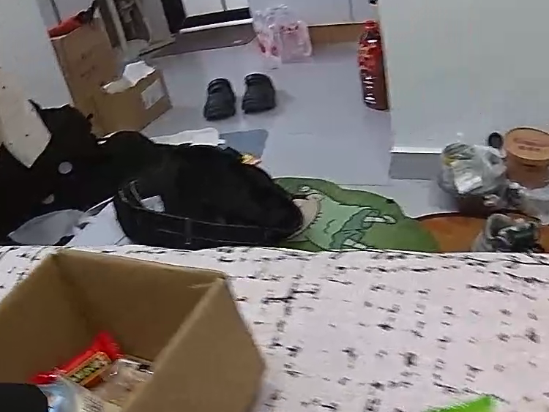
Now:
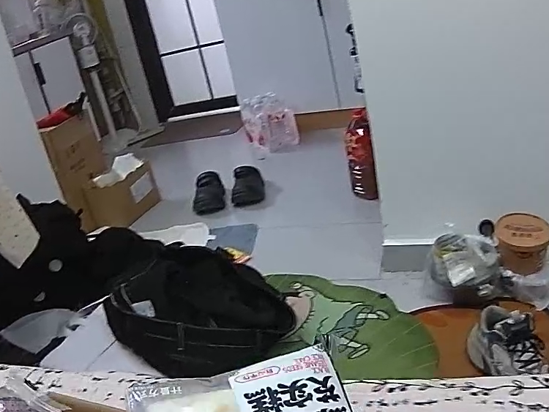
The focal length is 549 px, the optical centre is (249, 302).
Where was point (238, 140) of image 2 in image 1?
[251, 51]
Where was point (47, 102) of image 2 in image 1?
[58, 12]
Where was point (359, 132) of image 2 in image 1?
[372, 43]
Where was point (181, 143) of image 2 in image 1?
[193, 53]
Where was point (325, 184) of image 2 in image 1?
[336, 94]
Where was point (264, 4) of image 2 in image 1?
out of view
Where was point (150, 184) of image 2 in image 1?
[161, 90]
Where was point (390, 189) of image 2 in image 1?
[400, 97]
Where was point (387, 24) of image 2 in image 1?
out of view
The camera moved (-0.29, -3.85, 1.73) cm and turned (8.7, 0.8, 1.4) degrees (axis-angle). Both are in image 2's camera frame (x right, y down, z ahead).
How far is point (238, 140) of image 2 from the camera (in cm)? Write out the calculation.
In image 1: (251, 51)
Lens distortion: too large to triangulate
Depth ≈ 253.3 cm
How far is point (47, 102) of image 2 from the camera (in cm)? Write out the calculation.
In image 1: (58, 12)
Lens distortion: too large to triangulate
Depth ≈ 244.2 cm
